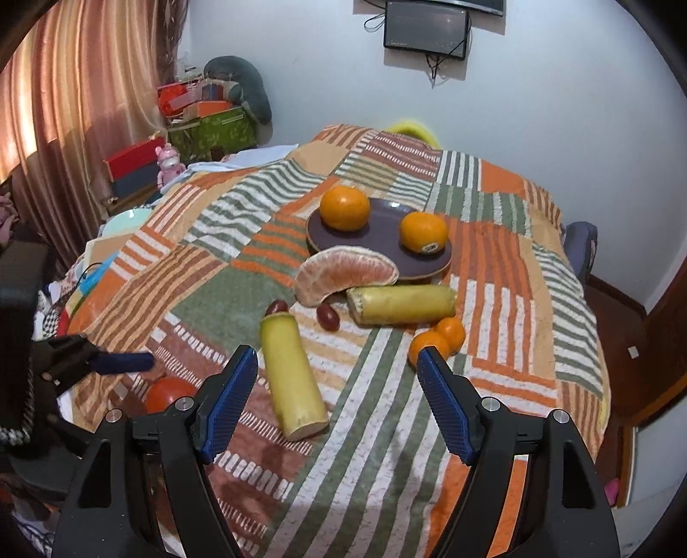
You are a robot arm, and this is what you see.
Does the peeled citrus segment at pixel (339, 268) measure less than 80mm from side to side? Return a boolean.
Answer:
true
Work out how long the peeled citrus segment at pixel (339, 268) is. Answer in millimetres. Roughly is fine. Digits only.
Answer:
99
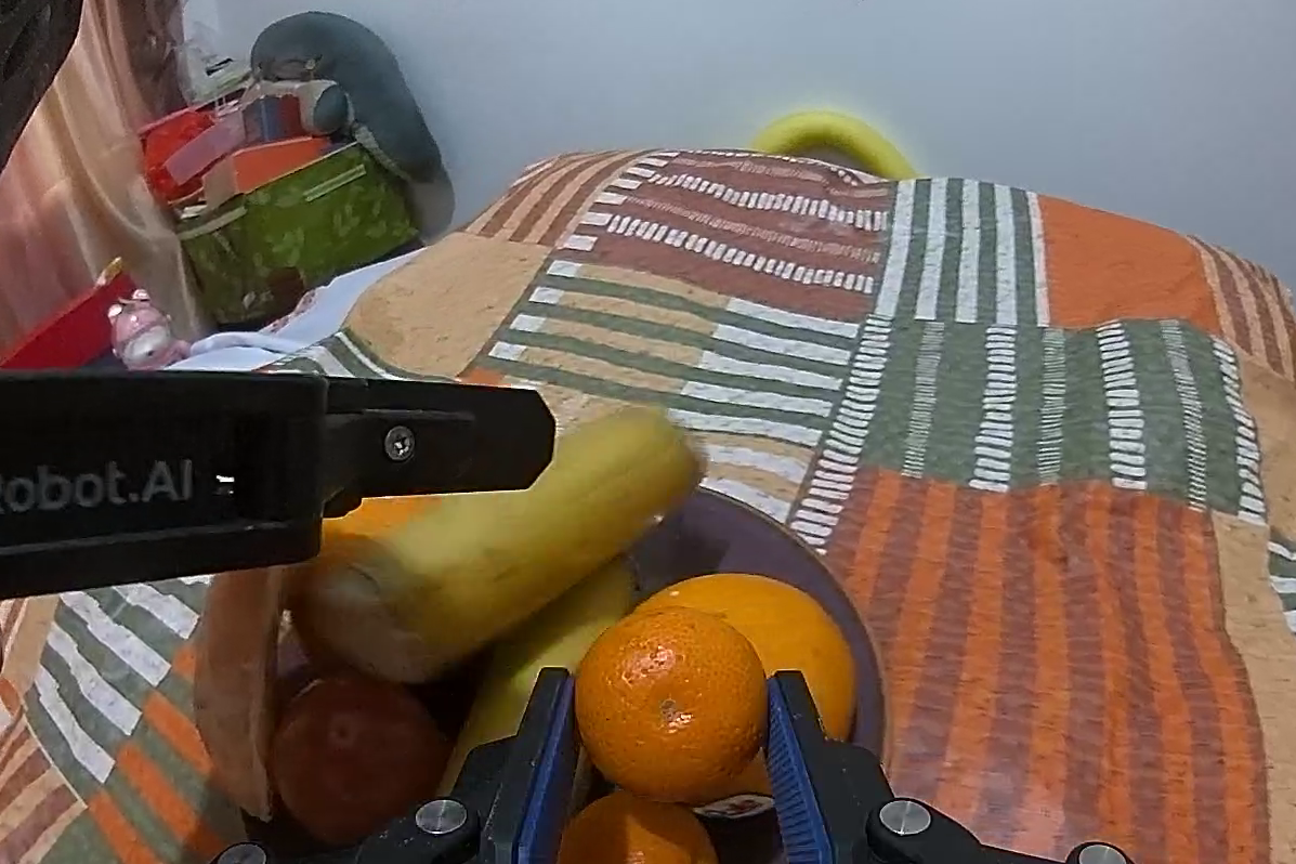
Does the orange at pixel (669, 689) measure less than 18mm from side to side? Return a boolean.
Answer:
false
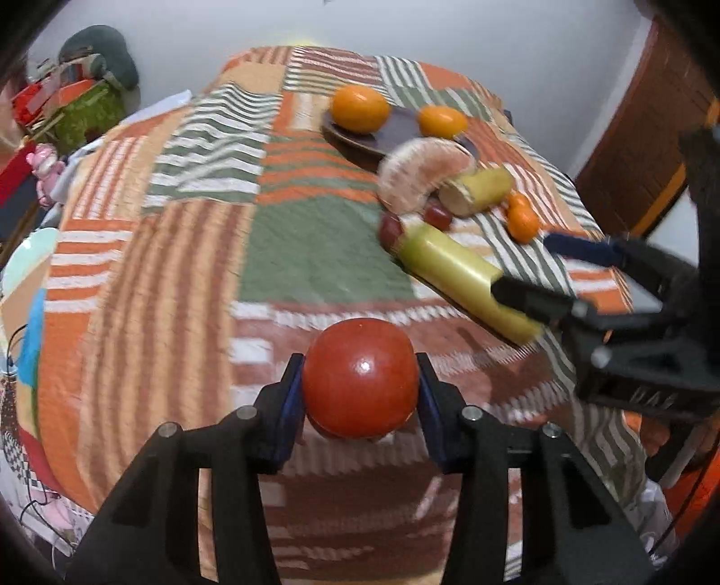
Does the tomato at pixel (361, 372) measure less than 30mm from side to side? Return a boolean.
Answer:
false
